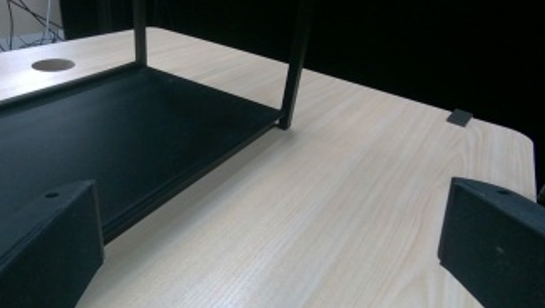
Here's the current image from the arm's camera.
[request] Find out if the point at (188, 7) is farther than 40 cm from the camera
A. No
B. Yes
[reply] B
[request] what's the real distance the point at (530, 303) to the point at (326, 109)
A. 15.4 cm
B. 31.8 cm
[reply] B
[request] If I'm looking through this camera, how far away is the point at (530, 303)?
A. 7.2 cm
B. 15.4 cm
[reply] A
